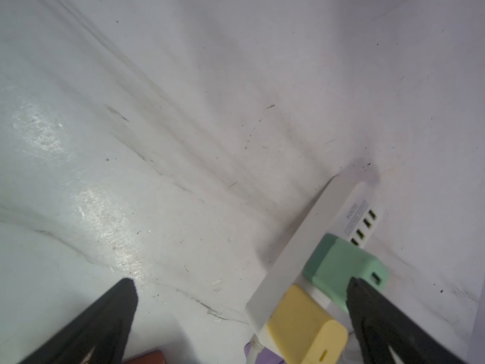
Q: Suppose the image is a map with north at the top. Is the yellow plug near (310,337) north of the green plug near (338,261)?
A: no
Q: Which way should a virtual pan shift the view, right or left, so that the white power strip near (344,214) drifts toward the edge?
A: left
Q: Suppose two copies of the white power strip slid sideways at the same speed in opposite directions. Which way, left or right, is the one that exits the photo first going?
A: right
